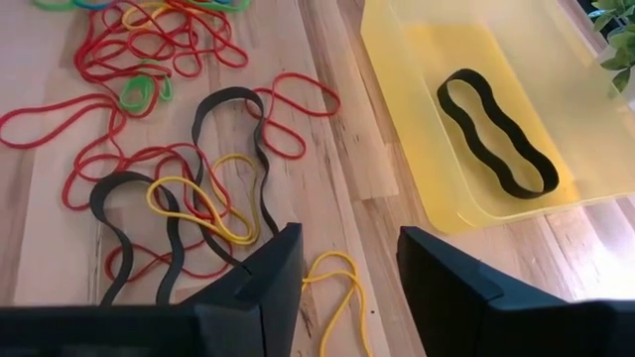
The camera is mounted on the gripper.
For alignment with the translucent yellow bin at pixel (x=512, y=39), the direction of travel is right.
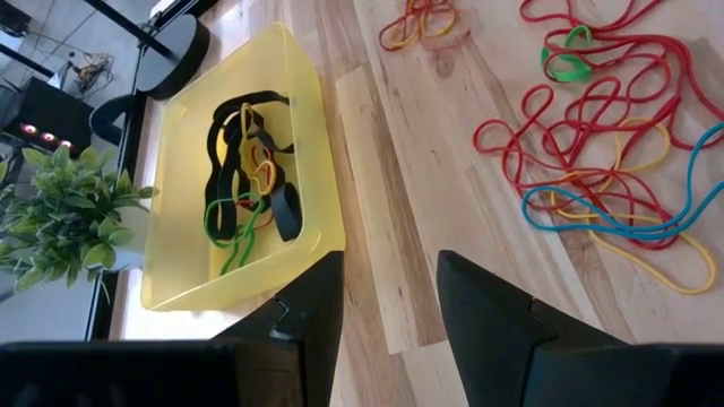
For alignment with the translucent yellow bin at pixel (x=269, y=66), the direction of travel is left.
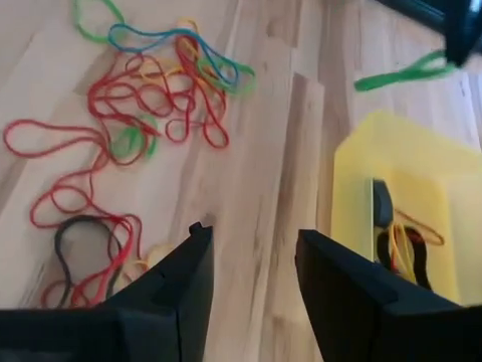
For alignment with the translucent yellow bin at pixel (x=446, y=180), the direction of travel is right.
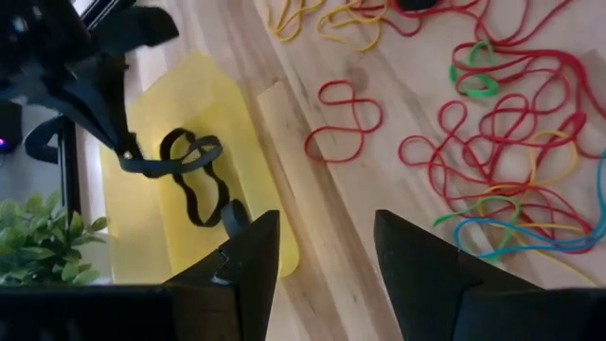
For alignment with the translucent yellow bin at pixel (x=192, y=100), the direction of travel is left.
